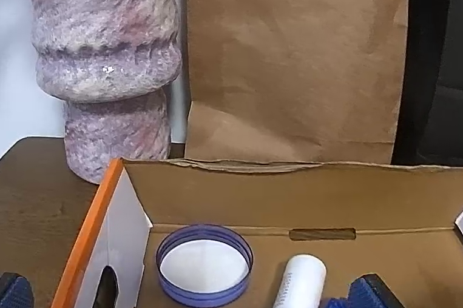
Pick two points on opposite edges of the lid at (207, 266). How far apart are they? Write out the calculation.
Actual size ~ 6.7 cm
Opposite edges: (156, 266), (251, 266)
Size in the image = 251 - 156 = 95 px
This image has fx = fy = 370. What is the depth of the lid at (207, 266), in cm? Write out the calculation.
Depth = focal length * actual size / size in the image = 370 * 6.7 / 95 = 26.1 cm
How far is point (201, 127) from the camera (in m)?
0.358
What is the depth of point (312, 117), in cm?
31.7
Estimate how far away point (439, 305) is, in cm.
21.6
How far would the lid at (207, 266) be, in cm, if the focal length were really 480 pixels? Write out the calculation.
Depth = focal length * actual size / size in the image = 480 * 6.7 / 95 = 33.9 cm
